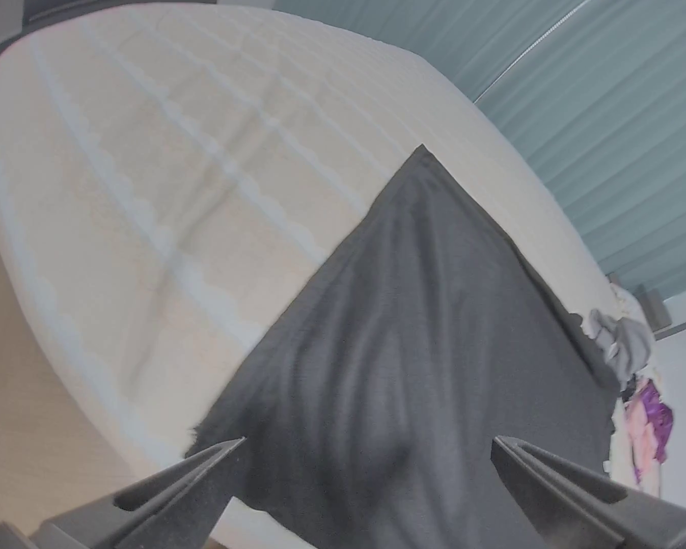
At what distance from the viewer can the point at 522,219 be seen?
0.47m

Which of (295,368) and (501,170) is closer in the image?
(295,368)

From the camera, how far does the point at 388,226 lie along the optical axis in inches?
9.44

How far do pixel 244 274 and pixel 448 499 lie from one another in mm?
202

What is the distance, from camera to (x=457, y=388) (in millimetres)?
180

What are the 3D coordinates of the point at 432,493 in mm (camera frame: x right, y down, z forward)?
(56, 141, 129)

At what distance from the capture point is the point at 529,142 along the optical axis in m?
1.18

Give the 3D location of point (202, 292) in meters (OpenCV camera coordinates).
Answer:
(-0.079, 0.008, 0.141)

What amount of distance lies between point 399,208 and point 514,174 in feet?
2.11

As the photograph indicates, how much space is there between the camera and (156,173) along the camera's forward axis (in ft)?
0.53

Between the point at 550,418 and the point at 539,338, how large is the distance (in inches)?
4.18

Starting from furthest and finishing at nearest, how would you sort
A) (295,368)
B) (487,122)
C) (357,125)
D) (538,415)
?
(487,122) → (357,125) → (538,415) → (295,368)

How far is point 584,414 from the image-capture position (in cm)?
26.6

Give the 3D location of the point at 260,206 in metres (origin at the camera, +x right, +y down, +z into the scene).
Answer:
(-0.059, -0.050, 0.188)

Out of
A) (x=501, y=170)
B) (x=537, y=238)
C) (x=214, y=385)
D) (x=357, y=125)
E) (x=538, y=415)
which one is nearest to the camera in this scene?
(x=214, y=385)

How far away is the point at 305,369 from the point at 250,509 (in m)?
0.08

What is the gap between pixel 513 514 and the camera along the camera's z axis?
13.9 centimetres

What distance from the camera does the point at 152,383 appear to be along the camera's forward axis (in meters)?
0.11

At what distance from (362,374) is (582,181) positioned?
1694 mm

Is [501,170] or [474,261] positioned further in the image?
[501,170]

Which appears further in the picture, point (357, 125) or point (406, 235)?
point (357, 125)

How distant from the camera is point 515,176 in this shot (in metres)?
0.66

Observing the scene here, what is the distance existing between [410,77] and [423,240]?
0.64 meters
